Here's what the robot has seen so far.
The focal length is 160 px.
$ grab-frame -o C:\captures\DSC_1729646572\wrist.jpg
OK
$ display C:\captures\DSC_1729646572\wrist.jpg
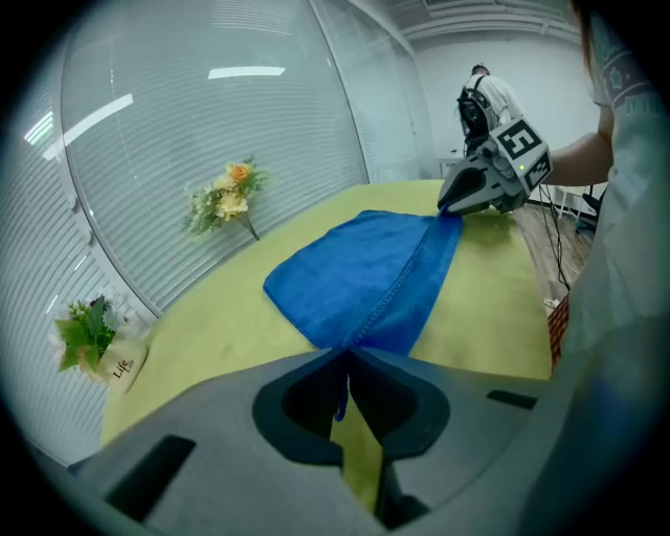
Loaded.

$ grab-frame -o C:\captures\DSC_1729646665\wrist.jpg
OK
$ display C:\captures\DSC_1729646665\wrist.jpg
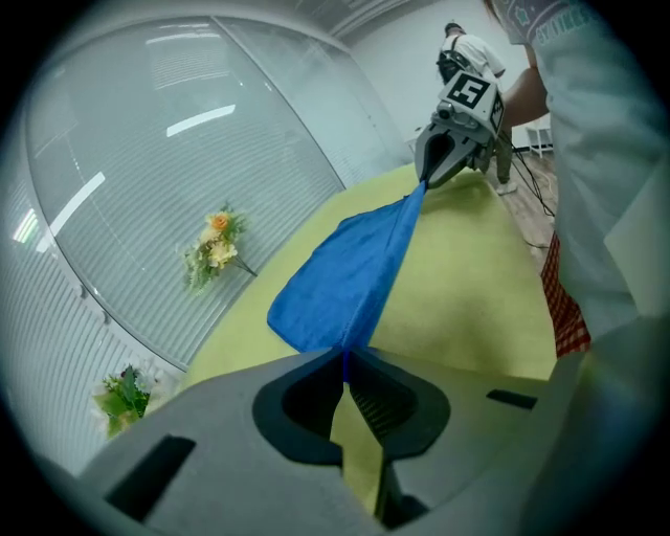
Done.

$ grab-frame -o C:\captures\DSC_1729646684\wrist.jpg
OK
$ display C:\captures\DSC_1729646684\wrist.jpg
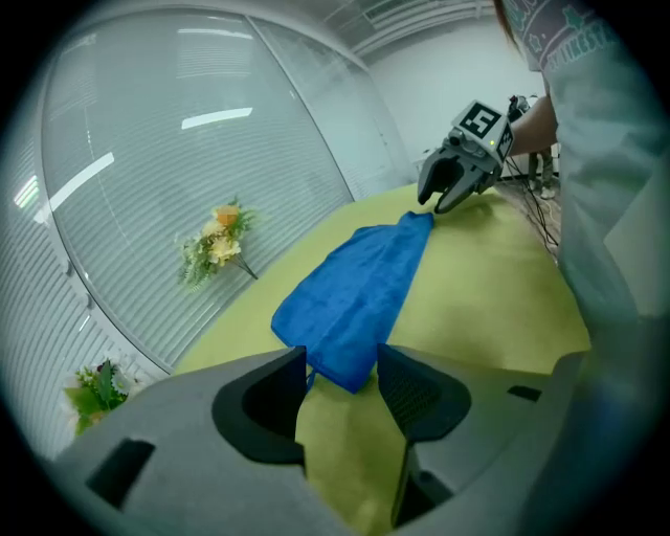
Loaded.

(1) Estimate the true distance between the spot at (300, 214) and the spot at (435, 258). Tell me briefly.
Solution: Roughly 55.9 centimetres in a straight line.
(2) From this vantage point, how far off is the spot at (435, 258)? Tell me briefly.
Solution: Roughly 18.6 centimetres from the viewpoint.
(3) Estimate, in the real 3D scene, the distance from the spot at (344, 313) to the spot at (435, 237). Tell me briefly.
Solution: Looks like 17.9 centimetres.
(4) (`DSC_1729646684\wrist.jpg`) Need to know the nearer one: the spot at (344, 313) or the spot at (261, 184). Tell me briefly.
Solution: Should be the spot at (344, 313).
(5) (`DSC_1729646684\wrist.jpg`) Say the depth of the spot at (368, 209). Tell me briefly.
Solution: I'd say 50.8 centimetres.
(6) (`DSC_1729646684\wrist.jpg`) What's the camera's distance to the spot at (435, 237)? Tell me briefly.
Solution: The camera is 22.0 centimetres from the spot at (435, 237).
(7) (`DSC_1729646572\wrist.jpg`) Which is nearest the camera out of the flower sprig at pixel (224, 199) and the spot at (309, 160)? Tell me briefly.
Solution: The flower sprig at pixel (224, 199) sits closer.
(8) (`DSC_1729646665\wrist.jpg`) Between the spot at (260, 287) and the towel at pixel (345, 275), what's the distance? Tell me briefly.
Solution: It's about 27.5 centimetres.
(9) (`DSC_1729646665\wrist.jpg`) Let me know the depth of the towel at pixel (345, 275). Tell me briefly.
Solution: The depth is 22.7 centimetres.
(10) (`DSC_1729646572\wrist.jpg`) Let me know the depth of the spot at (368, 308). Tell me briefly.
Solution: Depth: 15.4 centimetres.
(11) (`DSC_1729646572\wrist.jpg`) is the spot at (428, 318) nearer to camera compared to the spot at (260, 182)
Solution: yep
